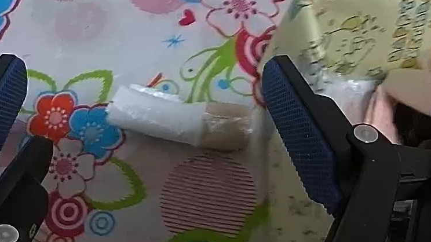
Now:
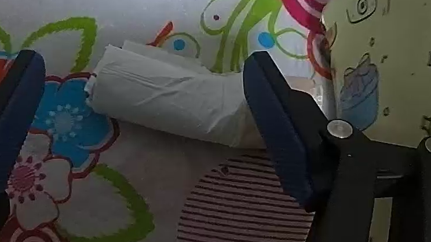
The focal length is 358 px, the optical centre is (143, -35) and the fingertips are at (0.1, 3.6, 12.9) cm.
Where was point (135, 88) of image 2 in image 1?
[137, 111]
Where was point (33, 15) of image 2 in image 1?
[70, 68]
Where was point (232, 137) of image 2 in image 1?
[194, 139]
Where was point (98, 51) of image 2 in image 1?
[114, 90]
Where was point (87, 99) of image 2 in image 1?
[106, 117]
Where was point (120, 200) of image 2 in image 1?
[125, 178]
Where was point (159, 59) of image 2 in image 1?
[153, 95]
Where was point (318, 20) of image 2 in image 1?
[259, 72]
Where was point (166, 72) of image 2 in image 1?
[157, 102]
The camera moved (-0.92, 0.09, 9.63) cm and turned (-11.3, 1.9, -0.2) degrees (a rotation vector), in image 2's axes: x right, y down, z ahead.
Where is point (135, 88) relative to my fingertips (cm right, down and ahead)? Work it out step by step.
Same point in image 1: (137, 111)
Lens distortion: too large to triangulate
Depth by eye ~ 12.7 cm
Right of the camera ~ -0.3 cm
Down from the camera ~ 4.6 cm
Offset = (right, down, depth) - fingertips = (-0.3, 4.6, 12.7) - (0.1, 3.6, 12.9) = (-0.4, 1.0, -0.2) cm
Would closing now pinch that exact spot? yes
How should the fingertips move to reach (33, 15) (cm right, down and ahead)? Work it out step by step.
Same point in image 1: (70, 68)
Lens distortion: small
With the camera's turn undone = (70, 68) rotated by (11.3, -1.9, 0.2) degrees = (60, -5)
Shift in x = 60 - 33 = 27 px
Pixels from centre = 60 - 143 = -83 px
Depth = (focal length * move right - pixels from centre * move ahead) / shift = (358 * (-0.92) - (-83) * 9.63) / 27 = (-329.36 - (-799.29)) / 27 = 469.93 / 27 = 17.4 cm
Right of the camera ~ -5.6 cm
Down from the camera ~ 2.5 cm
Offset = (right, down, depth) - fingertips = (-5.6, 2.5, 17.4) - (0.1, 3.6, 12.9) = (-5.7, -1.1, 4.5) cm
Would closing now pinch that exact spot? no
